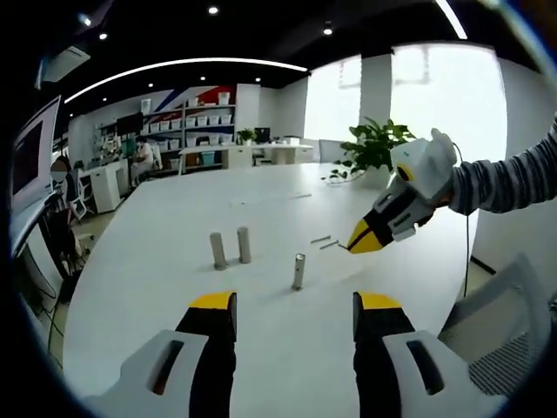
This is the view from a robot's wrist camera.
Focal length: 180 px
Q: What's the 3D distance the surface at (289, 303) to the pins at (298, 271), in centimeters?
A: Roughly 5.0 cm in a straight line.
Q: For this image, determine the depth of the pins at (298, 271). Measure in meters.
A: Maybe 0.253 m.
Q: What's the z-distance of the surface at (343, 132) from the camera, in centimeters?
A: 325.4 cm from the camera.
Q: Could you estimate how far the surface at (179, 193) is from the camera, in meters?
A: Close to 0.647 m.
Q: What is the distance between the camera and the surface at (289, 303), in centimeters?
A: About 24.3 cm.
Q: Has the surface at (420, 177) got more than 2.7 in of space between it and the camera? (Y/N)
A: Y
